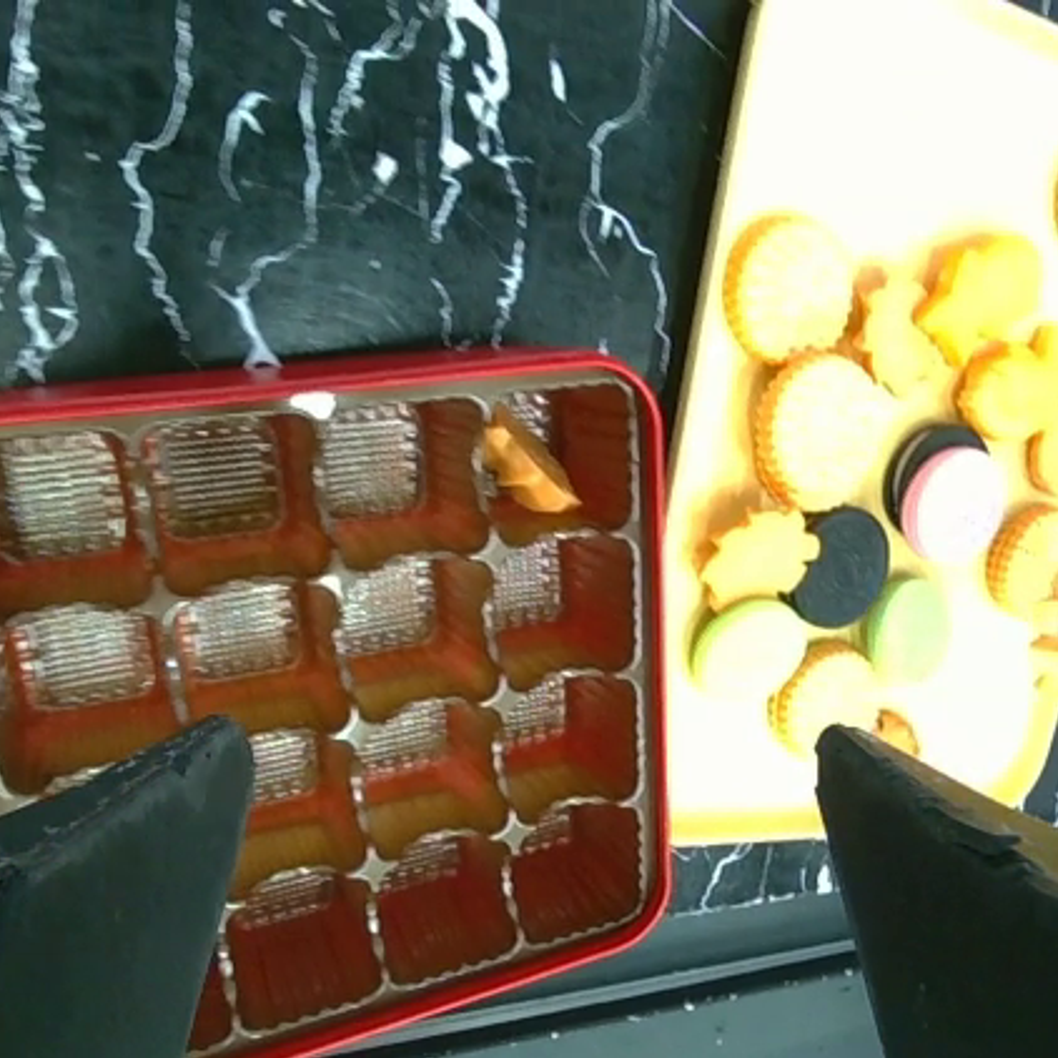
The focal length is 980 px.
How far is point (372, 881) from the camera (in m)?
0.273
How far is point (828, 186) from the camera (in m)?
0.328
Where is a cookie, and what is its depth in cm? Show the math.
Pixel: (848, 427)
Edges: (769, 493), (869, 373)
Span in pixels = √((869 − 769)² + (493 − 373)²) = 156 px
True span ≈ 5.1 cm
Distance = focal length × true span ÷ span in pixels = 980 × 5.1 ÷ 156 = 32.0 cm
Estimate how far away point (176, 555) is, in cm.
25.9
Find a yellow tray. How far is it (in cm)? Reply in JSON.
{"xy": [923, 126], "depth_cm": 33.8}
